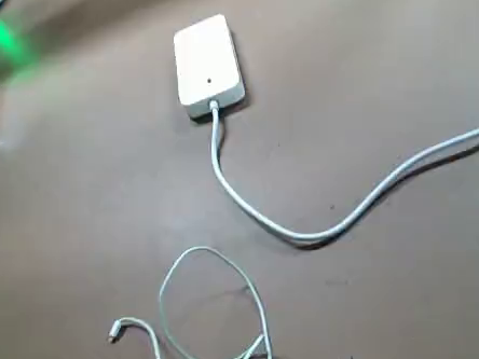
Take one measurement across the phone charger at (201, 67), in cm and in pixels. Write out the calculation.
True span ≈ 8.9 cm
Edge pixels: (177, 73), (236, 59)
Apparent span = sqrt((236 - 177)^2 + (73 - 59)^2) = 61 px
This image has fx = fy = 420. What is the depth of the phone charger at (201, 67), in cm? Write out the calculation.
Distance = focal length * true span / apparent span = 420 * 8.9 / 61 = 61.3 cm
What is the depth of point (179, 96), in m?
0.628
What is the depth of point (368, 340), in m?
0.367
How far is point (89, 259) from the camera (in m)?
0.529
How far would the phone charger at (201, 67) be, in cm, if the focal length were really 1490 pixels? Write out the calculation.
Distance = focal length * true span / apparent span = 1490 * 8.9 / 61 = 217.4 cm
